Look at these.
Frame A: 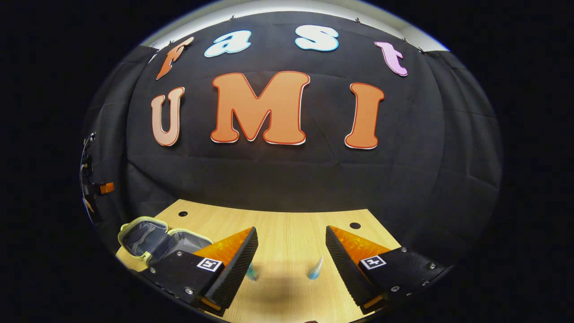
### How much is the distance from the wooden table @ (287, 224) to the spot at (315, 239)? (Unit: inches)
~6.3 in

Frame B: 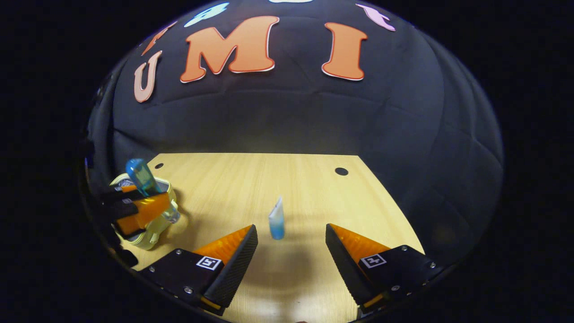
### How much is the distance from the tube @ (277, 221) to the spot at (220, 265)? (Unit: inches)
~7.9 in

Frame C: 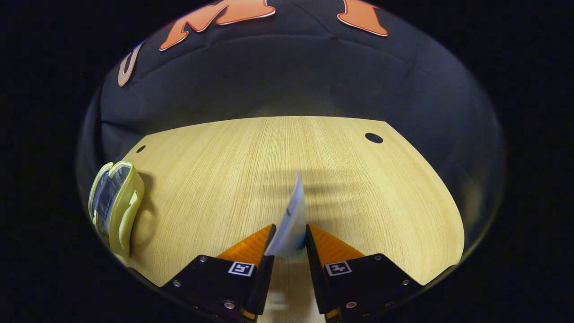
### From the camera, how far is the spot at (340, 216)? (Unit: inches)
~7.6 in

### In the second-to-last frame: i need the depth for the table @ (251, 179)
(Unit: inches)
~19.4 in

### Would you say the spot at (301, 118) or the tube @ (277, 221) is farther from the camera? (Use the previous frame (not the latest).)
the spot at (301, 118)

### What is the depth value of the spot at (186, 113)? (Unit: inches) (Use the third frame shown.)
~15.6 in

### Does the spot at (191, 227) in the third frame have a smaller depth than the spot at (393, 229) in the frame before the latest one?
yes

